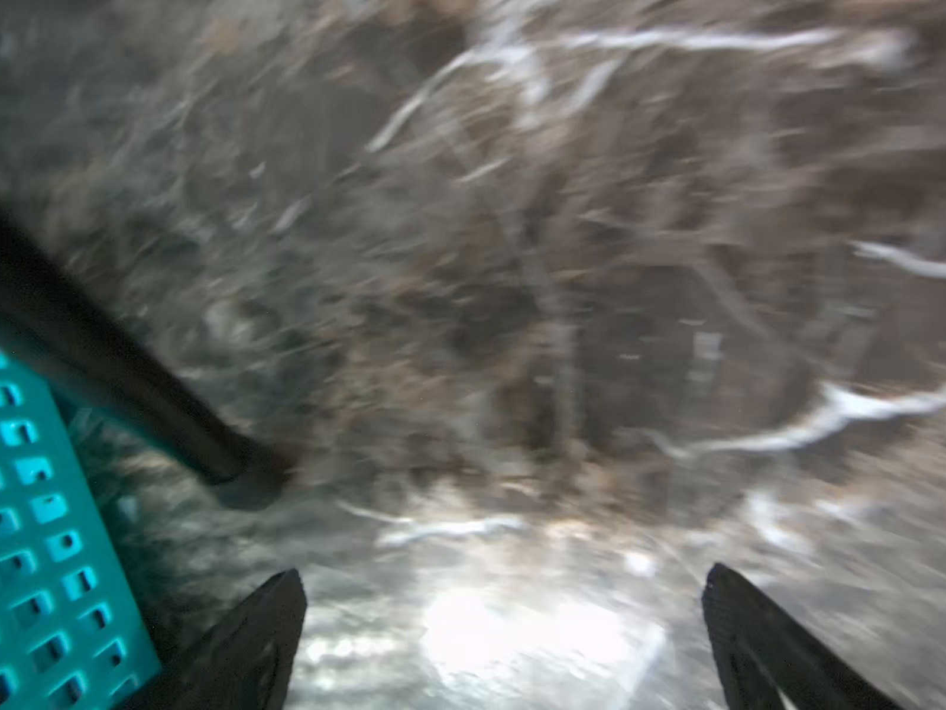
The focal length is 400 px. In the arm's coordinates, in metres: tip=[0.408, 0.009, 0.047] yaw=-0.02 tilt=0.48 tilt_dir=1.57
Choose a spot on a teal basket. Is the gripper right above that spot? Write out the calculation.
Teal basket: pixel (44, 642)
Where the gripper would land: (500, 533)
Error right in the image ≈ -0.116 m
Error up in the image ≈ -0.016 m
Image right, in the arm's axes = (cos(yaw), sin(yaw)) = (cos(-0.02), sin(-0.02)) = (1.000, -0.020)
Image up, in the arm's axes = (-sin(yaw), cos(yaw)) = (0.020, 1.000)
Move = error right × image right + error up × image up = -0.116 × (1.000, -0.020) + (-0.016) × (0.020, 1.000) = (-0.116, -0.014) m
New position = tip + move = (0.408, 0.009) + (-0.116, -0.014) = (0.292, -0.005) m
Distance to move = √((-0.116)² + (-0.014)²) = 0.117 m
Lined up (within 0.02 m)? 0.117 ≥ 0.02, so no
